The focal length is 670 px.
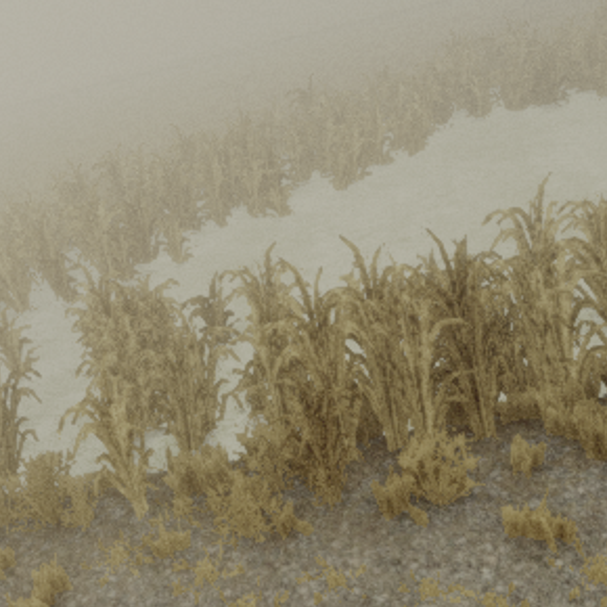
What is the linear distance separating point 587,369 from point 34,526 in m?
5.46

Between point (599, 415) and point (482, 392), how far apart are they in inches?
38.4

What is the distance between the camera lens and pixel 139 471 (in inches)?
235

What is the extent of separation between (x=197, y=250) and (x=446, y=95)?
27.6 feet

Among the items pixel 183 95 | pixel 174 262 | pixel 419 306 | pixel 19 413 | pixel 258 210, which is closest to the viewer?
pixel 419 306

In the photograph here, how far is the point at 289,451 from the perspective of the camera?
6.02 meters

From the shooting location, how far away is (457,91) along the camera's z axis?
63.8ft

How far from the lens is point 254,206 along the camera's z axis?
1472 cm

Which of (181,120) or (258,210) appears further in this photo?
(181,120)

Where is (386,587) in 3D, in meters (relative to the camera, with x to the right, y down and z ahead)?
(0.58, 2.08, 5.19)

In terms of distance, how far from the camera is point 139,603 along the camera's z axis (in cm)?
537

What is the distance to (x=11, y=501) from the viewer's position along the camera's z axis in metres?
6.93

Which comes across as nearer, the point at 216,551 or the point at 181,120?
the point at 216,551

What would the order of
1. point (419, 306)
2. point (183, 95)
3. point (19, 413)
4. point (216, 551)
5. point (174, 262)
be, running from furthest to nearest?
point (183, 95) → point (174, 262) → point (19, 413) → point (419, 306) → point (216, 551)

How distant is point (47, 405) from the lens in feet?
31.3

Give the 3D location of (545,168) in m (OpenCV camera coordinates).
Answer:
(5.23, -3.05, 15.51)

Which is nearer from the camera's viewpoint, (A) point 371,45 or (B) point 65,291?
(B) point 65,291

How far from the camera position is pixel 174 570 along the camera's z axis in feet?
18.4

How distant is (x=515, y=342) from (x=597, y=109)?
14.2 meters

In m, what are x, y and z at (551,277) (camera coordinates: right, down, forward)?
(2.40, -0.29, 6.99)

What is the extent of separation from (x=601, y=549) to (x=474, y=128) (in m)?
15.5
